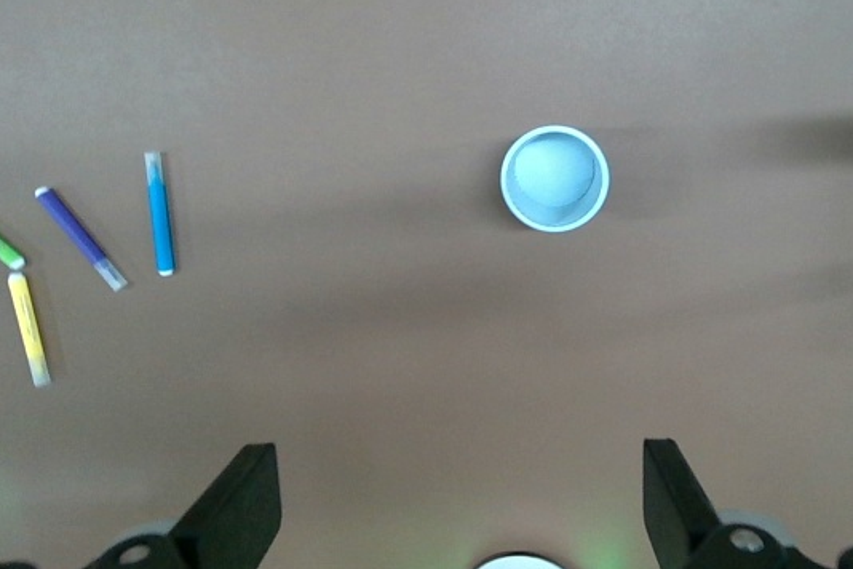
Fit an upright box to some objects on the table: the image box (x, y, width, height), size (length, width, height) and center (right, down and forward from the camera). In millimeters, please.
1. light blue round cup: [500, 125, 110, 108], [95, 84, 75], [117, -100, 560] mm

